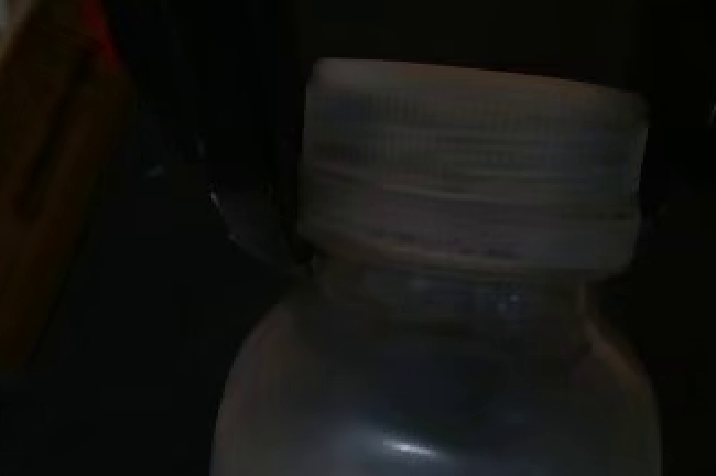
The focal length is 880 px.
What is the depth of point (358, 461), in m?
0.10
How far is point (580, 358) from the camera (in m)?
0.09
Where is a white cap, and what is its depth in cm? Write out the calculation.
Pixel: (450, 168)
Opposite edges: (304, 154), (635, 187)
Span in pixels = √((635 - 304)² + (187 - 154)²) = 333 px
Real span ≈ 3.3 cm
Depth = focal length × real span / span in pixels = 880 × 3.3 / 333 = 8.7 cm
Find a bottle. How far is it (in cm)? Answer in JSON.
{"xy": [435, 459], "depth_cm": 9.3}
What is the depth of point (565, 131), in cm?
8.0
